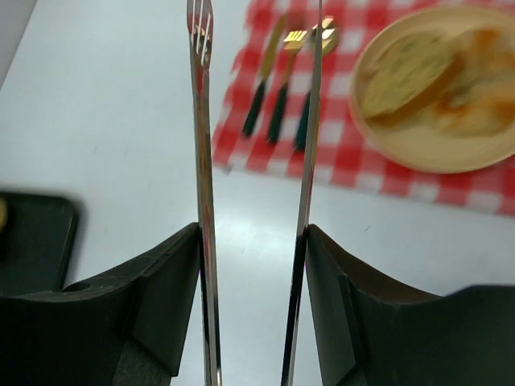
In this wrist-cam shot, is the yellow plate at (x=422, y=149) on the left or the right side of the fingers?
right
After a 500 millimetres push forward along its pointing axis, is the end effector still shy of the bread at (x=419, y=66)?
no
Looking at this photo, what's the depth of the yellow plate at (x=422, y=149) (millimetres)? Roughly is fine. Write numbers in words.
three hundred thirty-five millimetres
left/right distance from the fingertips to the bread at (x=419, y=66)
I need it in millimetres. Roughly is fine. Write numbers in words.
one hundred seventy-one millimetres to the right
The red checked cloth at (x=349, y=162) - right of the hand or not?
yes
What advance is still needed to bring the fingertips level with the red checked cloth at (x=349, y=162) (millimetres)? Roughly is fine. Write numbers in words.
one hundred seventy-eight millimetres
